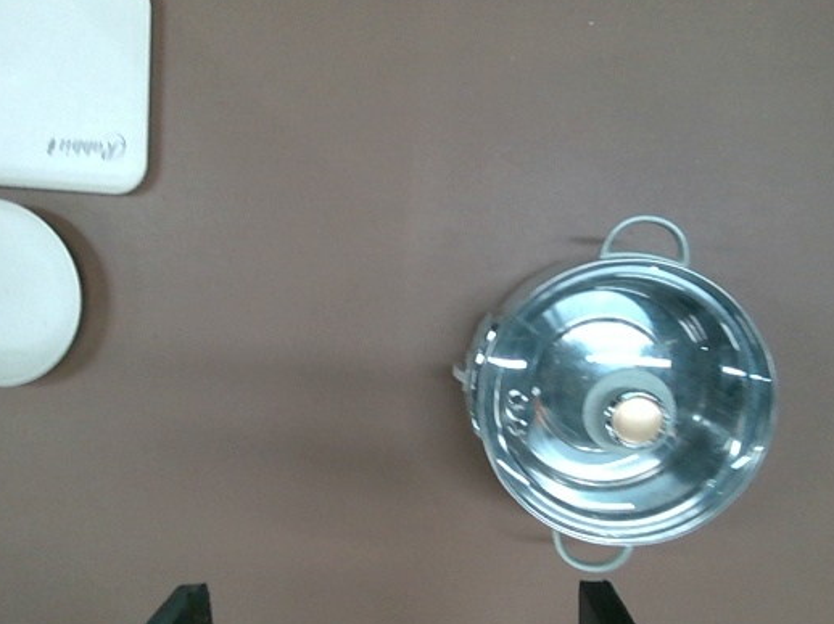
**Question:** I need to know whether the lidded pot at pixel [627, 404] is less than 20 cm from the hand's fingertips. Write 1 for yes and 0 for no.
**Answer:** 0

